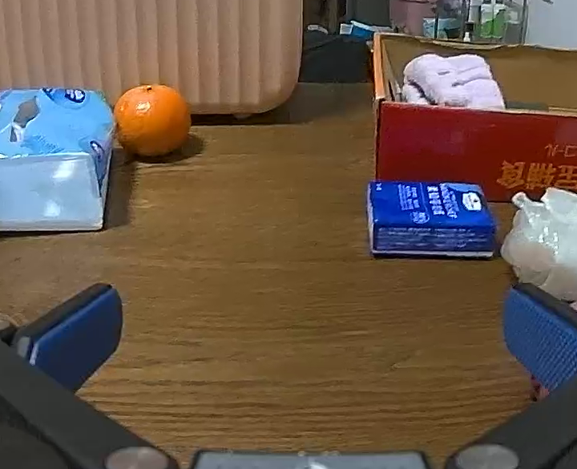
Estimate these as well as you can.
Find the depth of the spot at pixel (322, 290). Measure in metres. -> I'd estimate 0.320m.
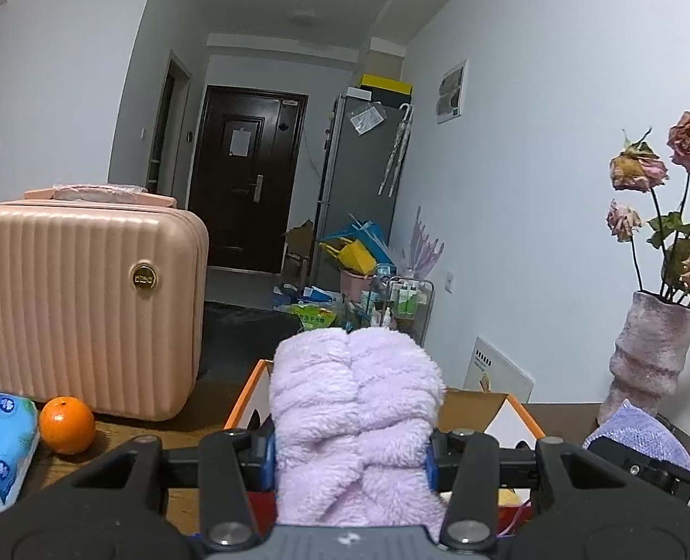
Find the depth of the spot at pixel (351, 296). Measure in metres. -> I'd estimate 2.667m.
